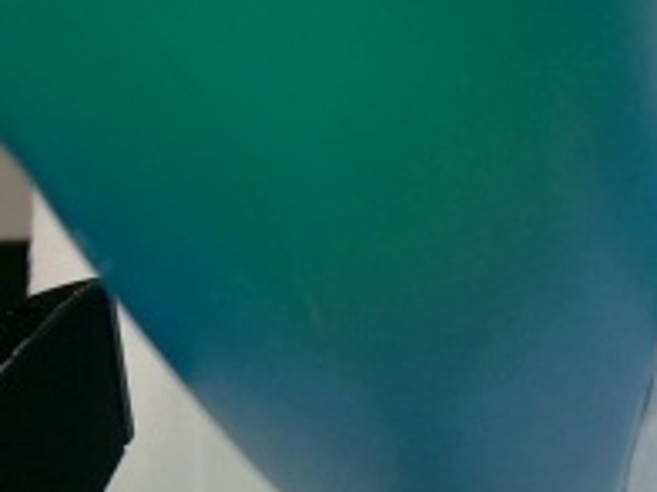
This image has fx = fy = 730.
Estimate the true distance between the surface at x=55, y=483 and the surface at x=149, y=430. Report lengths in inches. 3.8 inches
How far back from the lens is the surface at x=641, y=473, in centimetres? 14.2 centimetres
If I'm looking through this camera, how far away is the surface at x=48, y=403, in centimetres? 8.3 centimetres
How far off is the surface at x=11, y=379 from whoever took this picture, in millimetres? 76 millimetres
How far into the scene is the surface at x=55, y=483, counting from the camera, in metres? 0.083 metres
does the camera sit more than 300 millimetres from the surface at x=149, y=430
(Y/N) N
